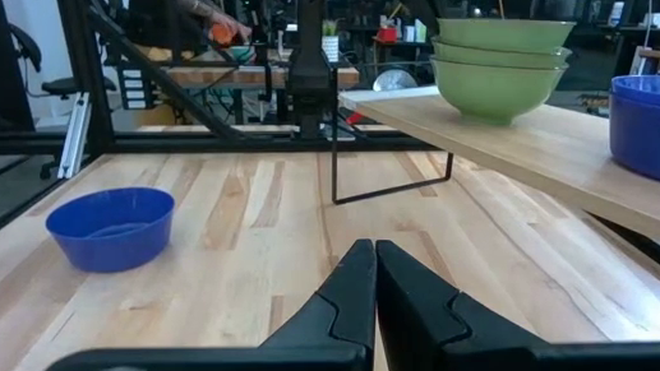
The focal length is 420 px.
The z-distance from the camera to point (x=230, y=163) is 70.2 cm.
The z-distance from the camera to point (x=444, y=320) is 6.5 cm.
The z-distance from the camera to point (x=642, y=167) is 26.5 cm.
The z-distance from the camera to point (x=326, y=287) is 7.8 cm.
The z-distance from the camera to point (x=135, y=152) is 75.3 cm.
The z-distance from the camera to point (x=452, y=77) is 35.6 cm.
